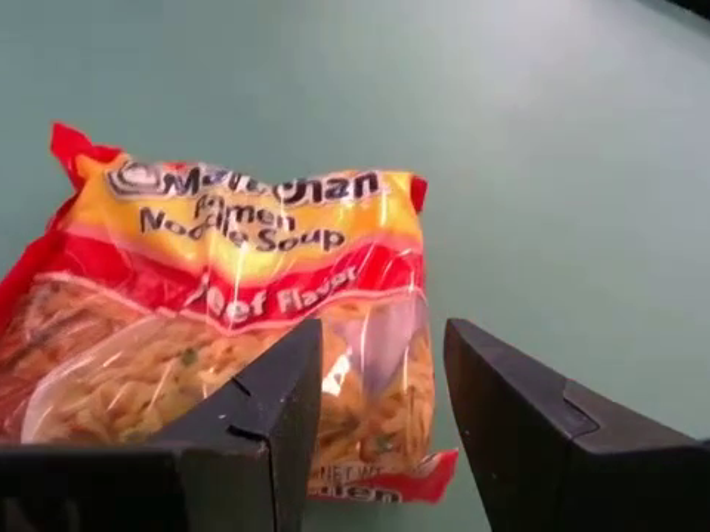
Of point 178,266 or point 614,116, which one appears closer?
point 178,266

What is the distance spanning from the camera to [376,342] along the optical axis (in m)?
0.12

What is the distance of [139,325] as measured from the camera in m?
0.12

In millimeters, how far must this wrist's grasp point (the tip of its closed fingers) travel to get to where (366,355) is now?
16

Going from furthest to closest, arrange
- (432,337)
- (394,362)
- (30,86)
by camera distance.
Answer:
(30,86), (432,337), (394,362)

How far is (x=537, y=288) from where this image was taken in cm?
19.8

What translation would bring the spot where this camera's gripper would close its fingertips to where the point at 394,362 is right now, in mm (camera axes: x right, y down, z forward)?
(0, 7, 12)

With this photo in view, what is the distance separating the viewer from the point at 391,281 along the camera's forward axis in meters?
0.13

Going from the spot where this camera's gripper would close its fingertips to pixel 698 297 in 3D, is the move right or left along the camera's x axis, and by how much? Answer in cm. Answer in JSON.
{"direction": "right", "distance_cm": 13.6}

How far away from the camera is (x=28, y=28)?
0.29m

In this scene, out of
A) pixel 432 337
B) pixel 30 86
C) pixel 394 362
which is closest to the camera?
pixel 394 362

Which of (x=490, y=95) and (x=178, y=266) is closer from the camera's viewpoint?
(x=178, y=266)

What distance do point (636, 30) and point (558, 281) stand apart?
0.27m

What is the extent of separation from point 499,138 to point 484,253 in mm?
87

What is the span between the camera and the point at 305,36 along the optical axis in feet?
1.03

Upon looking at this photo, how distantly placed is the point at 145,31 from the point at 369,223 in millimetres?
251

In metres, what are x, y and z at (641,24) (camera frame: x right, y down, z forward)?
(0.218, -0.184, 0.362)

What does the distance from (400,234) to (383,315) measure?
26 mm

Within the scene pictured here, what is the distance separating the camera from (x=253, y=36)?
1.015 feet

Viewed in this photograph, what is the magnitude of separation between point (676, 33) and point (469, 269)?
304 mm

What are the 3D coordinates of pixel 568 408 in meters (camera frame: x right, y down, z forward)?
(0.030, 0.020, 0.068)

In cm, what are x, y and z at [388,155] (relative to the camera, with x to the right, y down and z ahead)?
(1.7, -5.6, 24.4)

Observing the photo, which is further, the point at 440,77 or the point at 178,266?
the point at 440,77

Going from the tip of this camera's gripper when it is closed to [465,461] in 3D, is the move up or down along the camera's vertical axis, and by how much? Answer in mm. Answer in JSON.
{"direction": "down", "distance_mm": 44}

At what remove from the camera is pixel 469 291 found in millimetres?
195

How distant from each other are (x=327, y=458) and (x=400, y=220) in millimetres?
68

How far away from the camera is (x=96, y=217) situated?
0.13 meters
